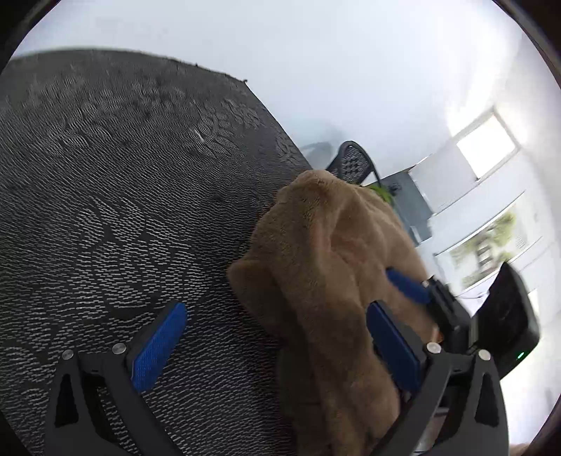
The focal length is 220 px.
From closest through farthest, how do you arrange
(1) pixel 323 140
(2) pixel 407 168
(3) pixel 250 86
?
(3) pixel 250 86, (1) pixel 323 140, (2) pixel 407 168

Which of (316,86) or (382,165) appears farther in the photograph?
(382,165)

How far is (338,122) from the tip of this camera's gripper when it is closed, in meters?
0.997

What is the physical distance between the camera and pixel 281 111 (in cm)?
68.0

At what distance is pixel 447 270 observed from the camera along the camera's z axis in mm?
2651

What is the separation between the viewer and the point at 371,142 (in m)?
1.224

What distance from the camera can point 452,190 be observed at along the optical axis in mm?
2369

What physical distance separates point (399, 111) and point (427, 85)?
0.293 metres

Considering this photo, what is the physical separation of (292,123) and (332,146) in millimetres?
387

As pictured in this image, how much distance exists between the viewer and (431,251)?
277.3 centimetres

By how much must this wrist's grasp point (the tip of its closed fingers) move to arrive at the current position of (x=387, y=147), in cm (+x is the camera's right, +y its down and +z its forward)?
(89.8, -73.0, 128.6)

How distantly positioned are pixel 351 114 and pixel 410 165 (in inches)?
84.80

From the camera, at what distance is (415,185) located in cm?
262.9

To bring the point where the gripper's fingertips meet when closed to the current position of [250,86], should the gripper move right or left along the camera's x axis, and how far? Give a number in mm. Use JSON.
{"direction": "left", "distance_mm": 71}

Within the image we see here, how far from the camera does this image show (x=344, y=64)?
1.772 ft

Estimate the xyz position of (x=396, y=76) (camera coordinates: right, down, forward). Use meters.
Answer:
(0.579, -0.750, 0.671)

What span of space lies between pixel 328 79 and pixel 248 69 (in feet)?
1.046

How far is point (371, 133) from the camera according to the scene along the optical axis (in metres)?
1.108

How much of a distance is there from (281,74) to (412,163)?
8.508 ft

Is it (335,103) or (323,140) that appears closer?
(335,103)

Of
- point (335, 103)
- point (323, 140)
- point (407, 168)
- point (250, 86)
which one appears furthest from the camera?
point (407, 168)

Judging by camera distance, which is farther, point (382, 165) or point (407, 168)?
point (407, 168)

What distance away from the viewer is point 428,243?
2.778 metres

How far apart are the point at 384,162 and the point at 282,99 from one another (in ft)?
4.819

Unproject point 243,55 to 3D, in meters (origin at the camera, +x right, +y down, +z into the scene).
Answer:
(-0.082, -0.467, 0.404)

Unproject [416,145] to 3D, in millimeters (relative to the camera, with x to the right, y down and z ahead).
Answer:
(1454, -921, 1692)
